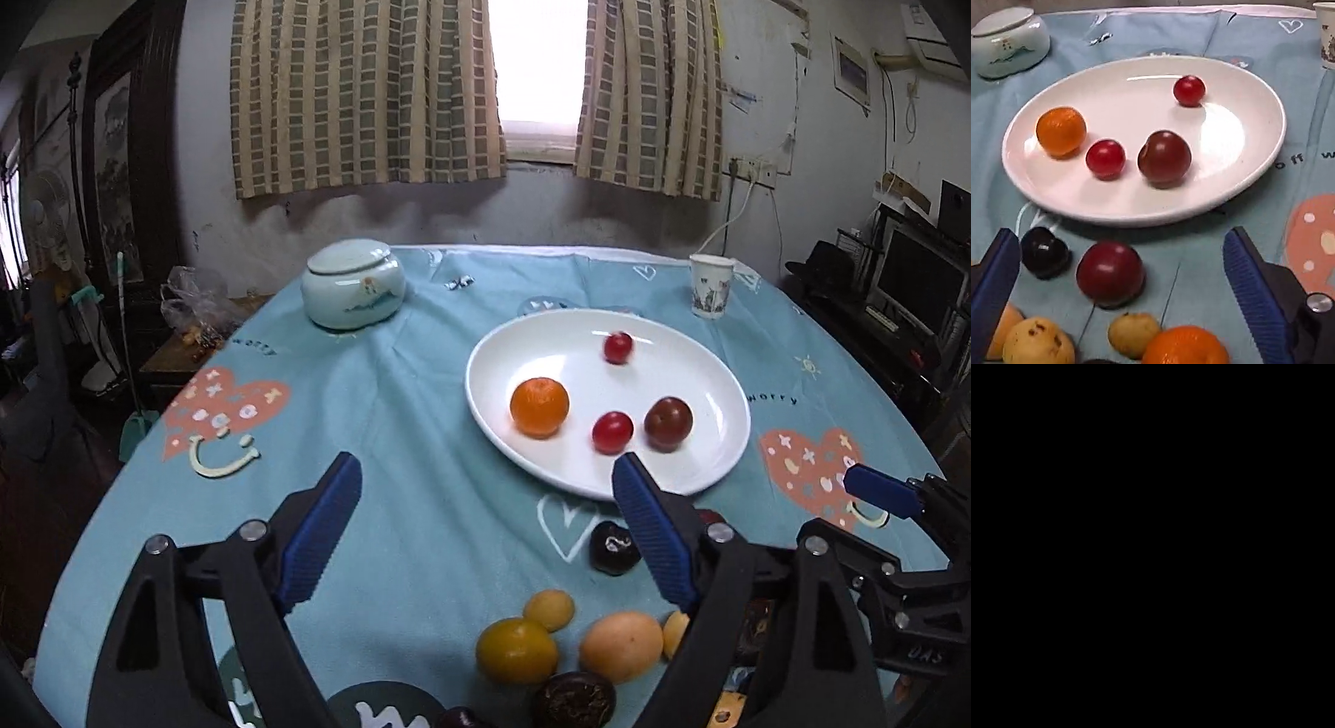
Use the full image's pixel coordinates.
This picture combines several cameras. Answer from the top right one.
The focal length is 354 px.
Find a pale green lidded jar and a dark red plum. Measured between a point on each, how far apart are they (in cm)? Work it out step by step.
Pale green lidded jar: pixel (1009, 43), depth: about 48.9 cm
Dark red plum: pixel (1164, 158), depth: about 25.3 cm
Offset across the image: about 25.3 cm
Depth offset = 48.9 - 25.3 = 23.6 cm
Distance = sqrt(offset across the image^2 + depth offset^2) = sqrt(25.3^2 + 23.6^2) = 34.6 cm
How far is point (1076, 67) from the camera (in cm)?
49.0
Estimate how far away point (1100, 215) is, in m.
0.219
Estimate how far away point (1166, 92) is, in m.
0.387
